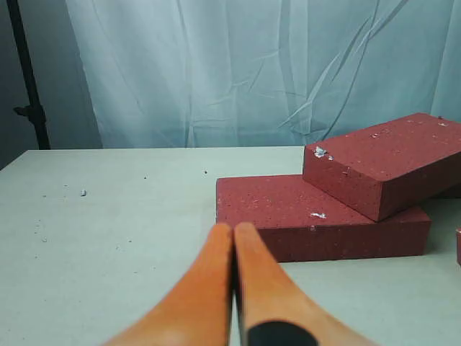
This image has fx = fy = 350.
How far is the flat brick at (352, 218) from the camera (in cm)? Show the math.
Actual span ~ 23.7 cm
Edges: (216, 218), (428, 218)
Apparent span = 428 - 216 = 212 px
Depth = focal length * actual span / apparent span = 350 * 23.7 / 212 = 39.1 cm
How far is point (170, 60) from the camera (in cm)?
66.5
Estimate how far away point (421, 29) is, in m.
0.625
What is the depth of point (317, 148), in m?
0.444
